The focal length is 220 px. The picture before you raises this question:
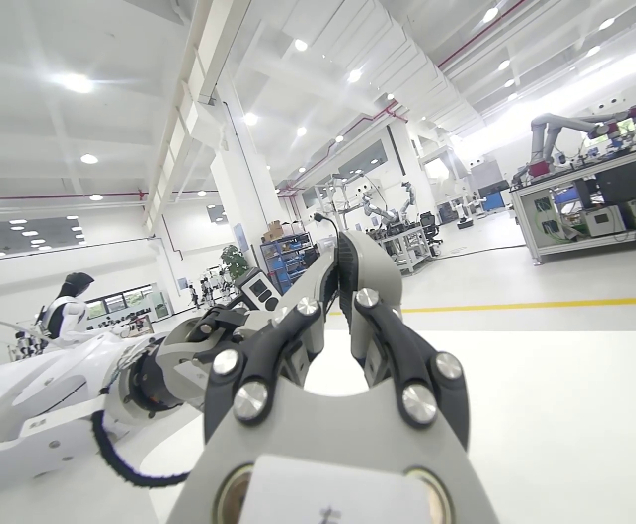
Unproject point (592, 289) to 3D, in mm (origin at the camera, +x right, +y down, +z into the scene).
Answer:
(2116, 364, 1840)

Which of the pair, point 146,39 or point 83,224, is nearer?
point 146,39

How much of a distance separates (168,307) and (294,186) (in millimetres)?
5209

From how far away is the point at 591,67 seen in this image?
4.98m

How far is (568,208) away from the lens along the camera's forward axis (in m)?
2.64

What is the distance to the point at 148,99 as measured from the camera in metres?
4.39

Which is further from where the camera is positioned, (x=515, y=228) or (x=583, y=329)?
(x=515, y=228)

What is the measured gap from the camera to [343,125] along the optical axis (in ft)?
20.75

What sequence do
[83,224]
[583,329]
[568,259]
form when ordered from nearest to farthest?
1. [583,329]
2. [568,259]
3. [83,224]

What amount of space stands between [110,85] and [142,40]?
1.13 metres

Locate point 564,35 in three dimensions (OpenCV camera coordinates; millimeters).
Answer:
(5025, -4630, 4846)

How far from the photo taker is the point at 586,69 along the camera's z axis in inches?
197.88

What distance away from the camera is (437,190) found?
20.970ft

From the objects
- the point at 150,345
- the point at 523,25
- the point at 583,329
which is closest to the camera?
the point at 150,345

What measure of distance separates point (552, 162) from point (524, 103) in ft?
15.21

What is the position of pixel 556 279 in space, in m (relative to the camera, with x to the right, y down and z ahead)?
(2.180, 0.337, 2.203)

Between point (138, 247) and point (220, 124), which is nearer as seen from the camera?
point (220, 124)

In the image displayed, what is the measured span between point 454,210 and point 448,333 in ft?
21.44

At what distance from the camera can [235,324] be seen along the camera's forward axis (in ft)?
0.54

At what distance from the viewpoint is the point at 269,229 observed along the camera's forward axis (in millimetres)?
4901

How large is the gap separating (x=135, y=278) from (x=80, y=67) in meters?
5.05

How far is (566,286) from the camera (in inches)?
79.26

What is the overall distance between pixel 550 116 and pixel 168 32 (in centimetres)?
554.9
